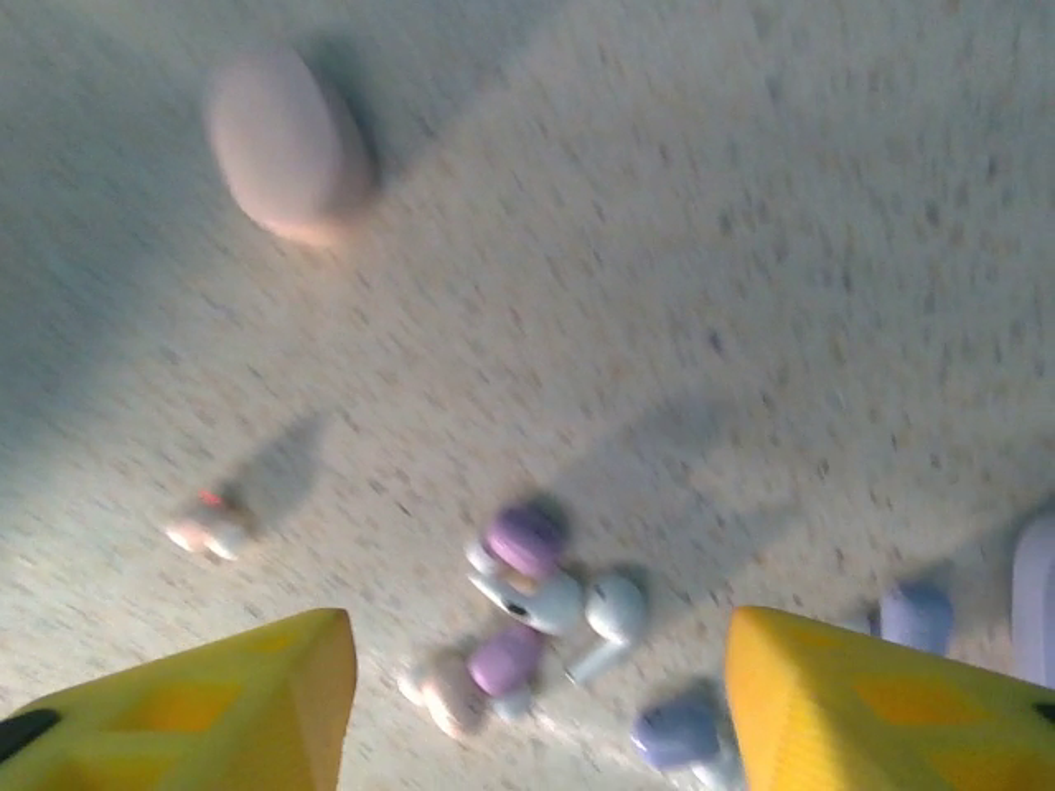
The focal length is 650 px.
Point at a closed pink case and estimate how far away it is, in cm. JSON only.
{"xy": [284, 140], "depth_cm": 18.7}
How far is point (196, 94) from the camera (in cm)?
23.2
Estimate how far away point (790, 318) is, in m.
0.165
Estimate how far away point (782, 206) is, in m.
0.166
